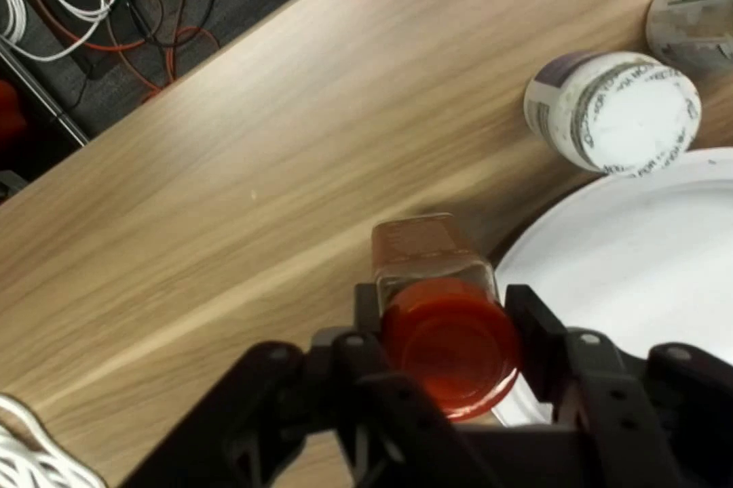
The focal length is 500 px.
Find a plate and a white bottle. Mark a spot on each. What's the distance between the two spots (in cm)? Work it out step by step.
Plate: pixel (647, 259), depth ≈ 27.8 cm
White bottle: pixel (611, 107), depth ≈ 17.4 cm
Offset in the image plane ≈ 9.3 cm
Depth offset = 27.8 - 17.4 = 10.4 cm
Straight-line distance = sqrt(offset in the image plane^2 + depth offset^2) = sqrt(9.3^2 + 10.4^2) = 14.0 cm
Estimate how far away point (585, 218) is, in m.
0.252
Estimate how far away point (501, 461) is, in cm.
8.8
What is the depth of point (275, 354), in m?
0.115
